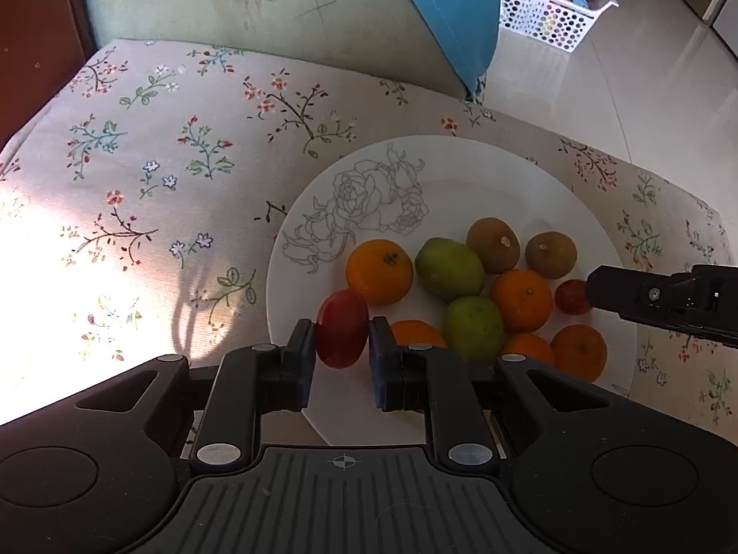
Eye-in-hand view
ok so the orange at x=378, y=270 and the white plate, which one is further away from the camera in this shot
the white plate
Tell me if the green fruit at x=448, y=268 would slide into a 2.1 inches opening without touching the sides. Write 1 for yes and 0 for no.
1
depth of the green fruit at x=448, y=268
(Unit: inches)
~7.8 inches
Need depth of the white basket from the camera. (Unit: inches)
~38.6 inches
